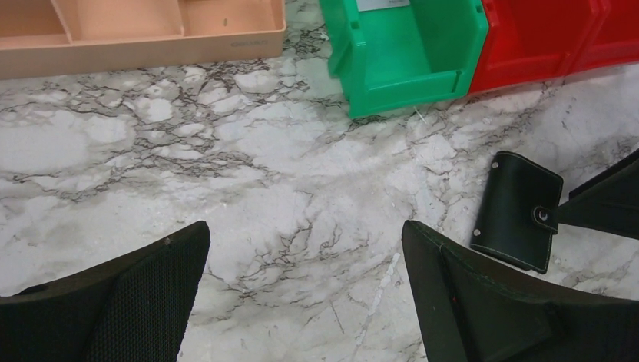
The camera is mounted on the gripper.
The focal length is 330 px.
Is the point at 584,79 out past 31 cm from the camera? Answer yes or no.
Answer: yes
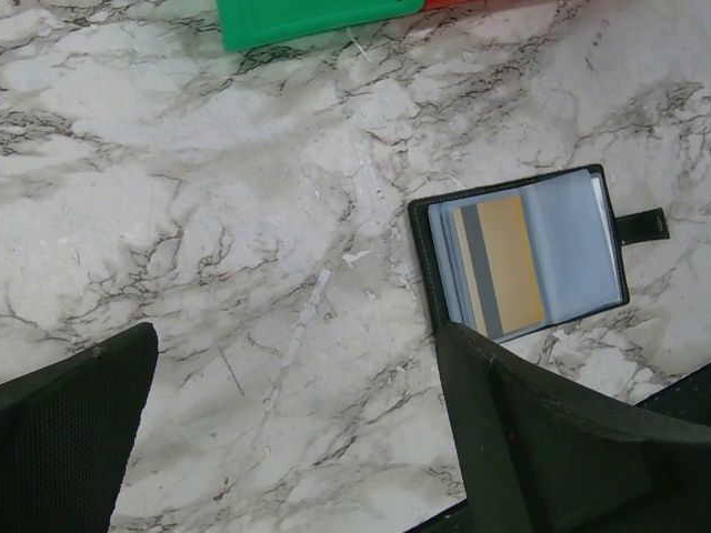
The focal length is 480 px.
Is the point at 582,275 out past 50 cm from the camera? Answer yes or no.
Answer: no
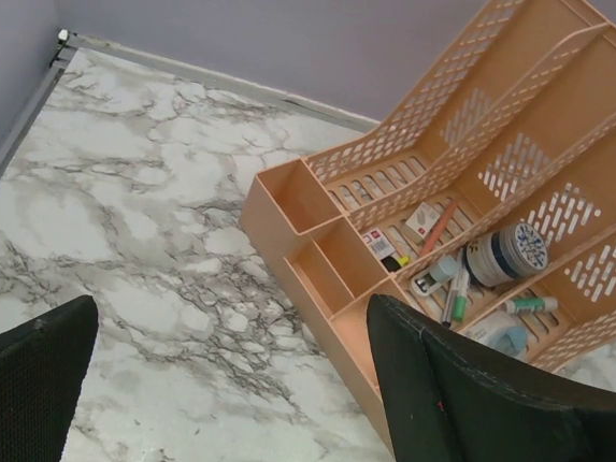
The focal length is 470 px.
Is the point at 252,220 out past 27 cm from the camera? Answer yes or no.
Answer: yes
